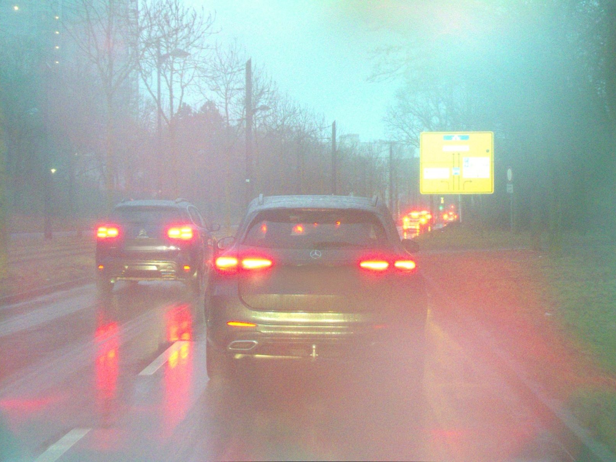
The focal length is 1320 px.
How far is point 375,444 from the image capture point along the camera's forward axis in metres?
9.99

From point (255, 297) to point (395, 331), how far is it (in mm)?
1101

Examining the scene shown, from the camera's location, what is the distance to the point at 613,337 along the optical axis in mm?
14062

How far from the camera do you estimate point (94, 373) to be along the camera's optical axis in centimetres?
998

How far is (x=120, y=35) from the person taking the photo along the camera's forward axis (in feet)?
110

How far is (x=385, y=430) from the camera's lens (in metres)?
10.0

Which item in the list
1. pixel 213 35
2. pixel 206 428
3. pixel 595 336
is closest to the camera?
pixel 206 428

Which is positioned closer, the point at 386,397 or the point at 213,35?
the point at 386,397

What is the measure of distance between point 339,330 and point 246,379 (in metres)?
0.80

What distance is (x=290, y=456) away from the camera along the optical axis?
10055 mm

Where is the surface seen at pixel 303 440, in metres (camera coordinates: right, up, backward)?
(-0.04, -1.58, -10.01)

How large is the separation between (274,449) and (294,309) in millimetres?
1065

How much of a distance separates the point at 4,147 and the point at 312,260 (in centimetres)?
1456

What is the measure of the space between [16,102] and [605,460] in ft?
57.9

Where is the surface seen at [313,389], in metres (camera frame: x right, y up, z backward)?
(0.04, -1.20, -10.06)

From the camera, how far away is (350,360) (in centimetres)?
1013

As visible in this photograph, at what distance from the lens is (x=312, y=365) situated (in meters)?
10.1

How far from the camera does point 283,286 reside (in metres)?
10.1

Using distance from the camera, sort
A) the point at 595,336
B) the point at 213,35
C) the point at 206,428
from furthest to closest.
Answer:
1. the point at 213,35
2. the point at 595,336
3. the point at 206,428

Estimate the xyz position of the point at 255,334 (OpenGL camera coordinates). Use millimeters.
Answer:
(-400, -791, -10135)

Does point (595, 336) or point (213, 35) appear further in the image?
point (213, 35)

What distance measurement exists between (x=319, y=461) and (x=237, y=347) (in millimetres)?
1071
